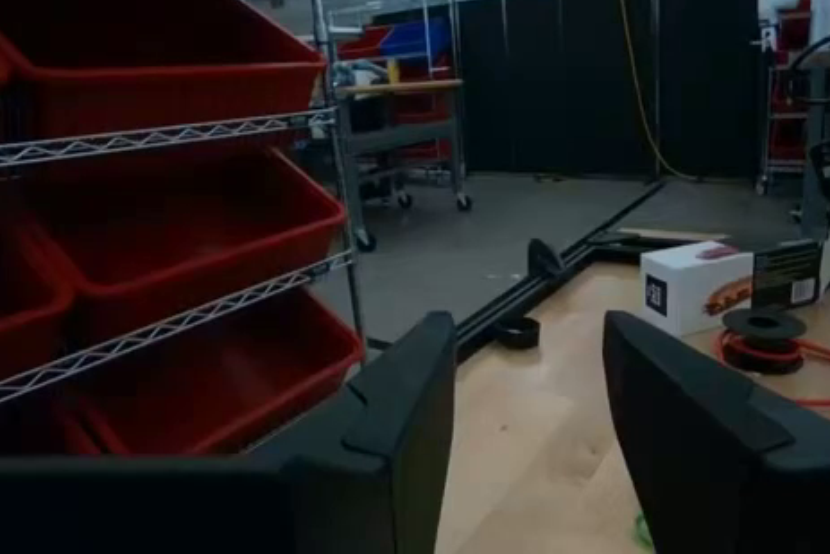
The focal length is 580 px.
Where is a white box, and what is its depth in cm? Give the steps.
Position in the image: (698, 278)
Edges: (644, 288), (752, 288)
Size in pixels = 752 − 644 = 108 px
True size ≈ 10.6 cm
Depth = focal length × true size / size in pixels = 580 × 10.6 / 108 = 56.9 cm
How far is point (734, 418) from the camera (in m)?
0.067
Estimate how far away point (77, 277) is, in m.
0.901
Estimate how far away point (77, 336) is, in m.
0.923
